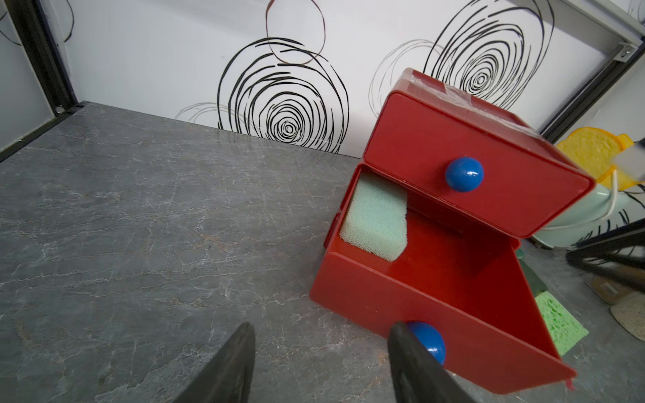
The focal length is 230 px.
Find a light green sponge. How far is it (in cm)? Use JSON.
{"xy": [375, 225], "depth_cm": 25.0}
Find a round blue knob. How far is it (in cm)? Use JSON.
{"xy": [464, 171], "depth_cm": 19.5}
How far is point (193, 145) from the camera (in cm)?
43.1
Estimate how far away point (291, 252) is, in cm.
32.6
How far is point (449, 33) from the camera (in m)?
0.506
